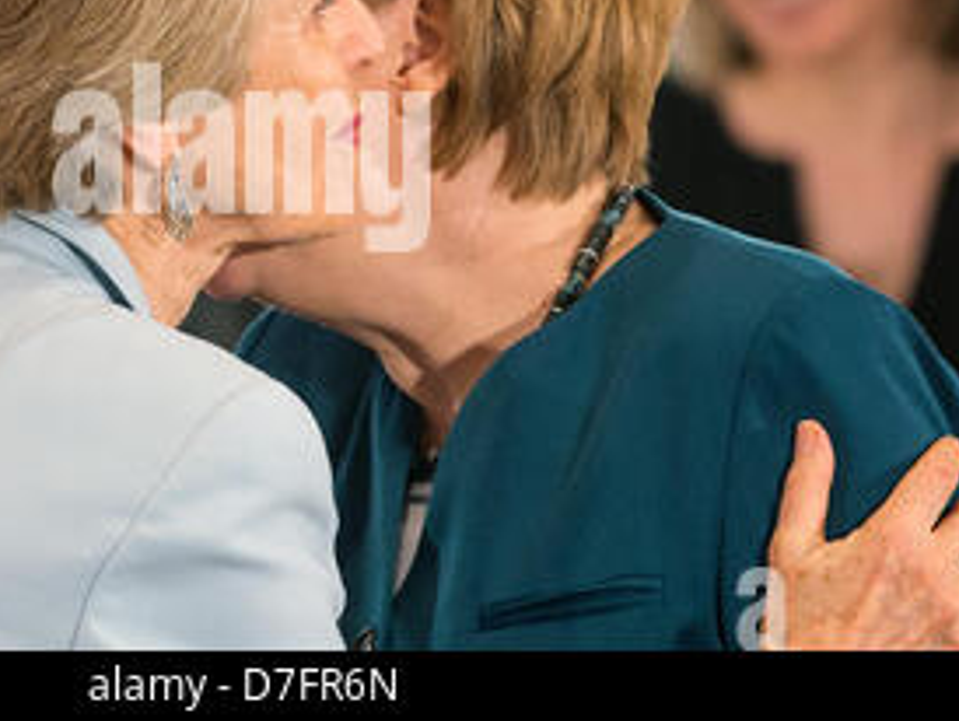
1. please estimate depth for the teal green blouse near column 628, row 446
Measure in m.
Approximately 1.530 meters.
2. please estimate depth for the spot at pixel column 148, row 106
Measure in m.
Approximately 1.389 meters.
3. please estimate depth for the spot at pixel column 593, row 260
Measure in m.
Approximately 1.644 meters.
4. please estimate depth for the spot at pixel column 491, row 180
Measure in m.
Approximately 1.670 meters.
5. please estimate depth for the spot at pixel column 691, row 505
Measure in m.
Approximately 1.504 meters.
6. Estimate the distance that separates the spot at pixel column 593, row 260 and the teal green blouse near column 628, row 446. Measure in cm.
Roughly 14.5 centimeters.
